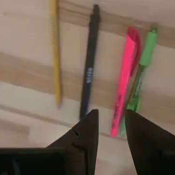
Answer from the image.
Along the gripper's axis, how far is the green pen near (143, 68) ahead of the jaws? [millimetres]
Measured along the approach axis, the fingertips are short of the green pen near (143, 68) by 81 mm.
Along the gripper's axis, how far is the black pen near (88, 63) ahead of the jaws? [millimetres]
Measured along the approach axis, the fingertips are short of the black pen near (88, 63) by 85 mm.
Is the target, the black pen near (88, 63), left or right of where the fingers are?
In the photo, the black pen near (88, 63) is found to the left of the gripper.
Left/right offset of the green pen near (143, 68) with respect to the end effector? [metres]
Relative to the jaws, the side-to-side position of the green pen near (143, 68) is 0.04 m right.
